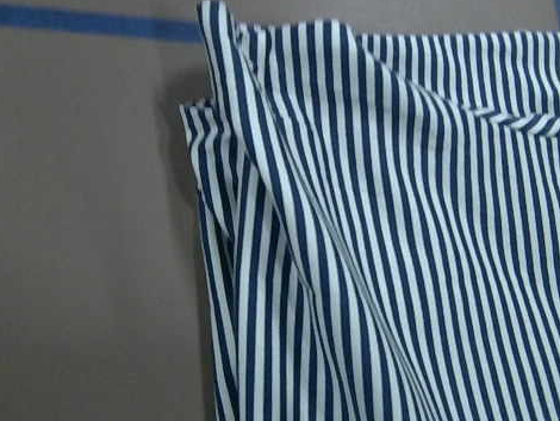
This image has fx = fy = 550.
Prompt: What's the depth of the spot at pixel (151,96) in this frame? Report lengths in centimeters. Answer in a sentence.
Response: The depth of the spot at pixel (151,96) is 23 centimeters.

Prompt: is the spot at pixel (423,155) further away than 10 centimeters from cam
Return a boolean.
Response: true

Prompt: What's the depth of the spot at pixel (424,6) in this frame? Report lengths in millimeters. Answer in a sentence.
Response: Relative to the camera, the spot at pixel (424,6) sits at a depth of 268 millimeters.

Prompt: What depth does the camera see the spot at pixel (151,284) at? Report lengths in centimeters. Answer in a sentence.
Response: The depth of the spot at pixel (151,284) is 21 centimeters.

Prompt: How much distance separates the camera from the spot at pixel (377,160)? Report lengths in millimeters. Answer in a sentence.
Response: Measured from the camera, the spot at pixel (377,160) is 236 millimeters away.

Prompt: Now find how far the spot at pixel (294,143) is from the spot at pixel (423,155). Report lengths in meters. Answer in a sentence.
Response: The distance of the spot at pixel (423,155) from the spot at pixel (294,143) is about 0.06 meters.

